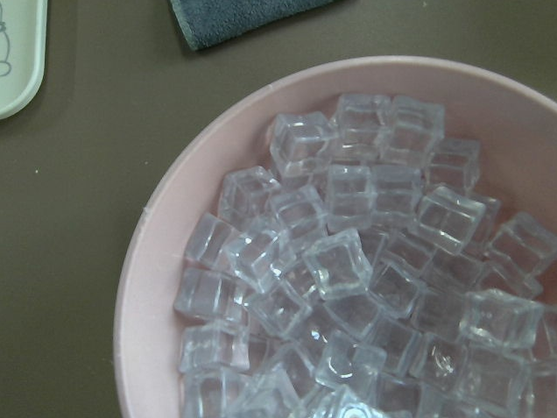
Question: is the camera less than 30 centimetres away from pixel column 136, row 237
(Y/N)
Answer: Y.

Question: is the camera less than 20 centimetres away from pixel column 38, row 12
(Y/N)
Answer: N.

Question: is the camera less than 36 centimetres away from pixel column 497, row 371
(Y/N)
Answer: Y.

